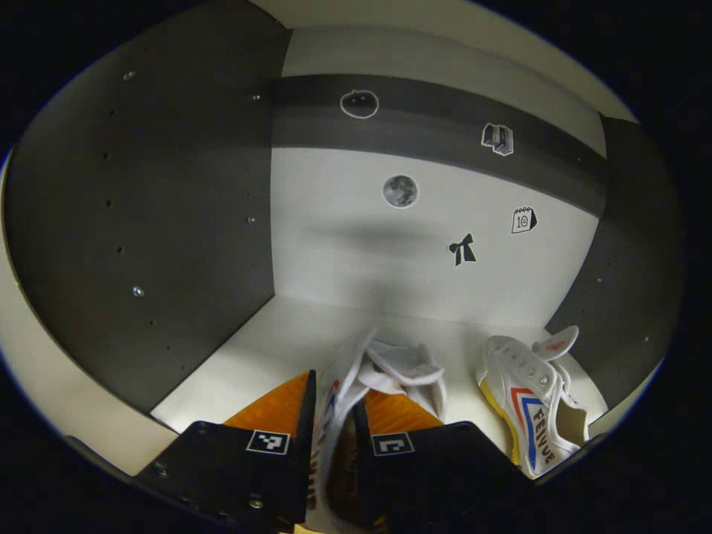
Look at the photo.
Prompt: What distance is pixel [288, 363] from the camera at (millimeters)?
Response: 208 mm

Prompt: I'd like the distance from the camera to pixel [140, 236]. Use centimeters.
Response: 9.3 cm

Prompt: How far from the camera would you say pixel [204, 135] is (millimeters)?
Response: 120 mm

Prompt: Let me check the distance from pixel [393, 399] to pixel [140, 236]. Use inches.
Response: 6.8 in

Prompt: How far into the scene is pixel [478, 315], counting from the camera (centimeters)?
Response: 33.6 cm

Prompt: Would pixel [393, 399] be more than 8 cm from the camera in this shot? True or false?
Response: true

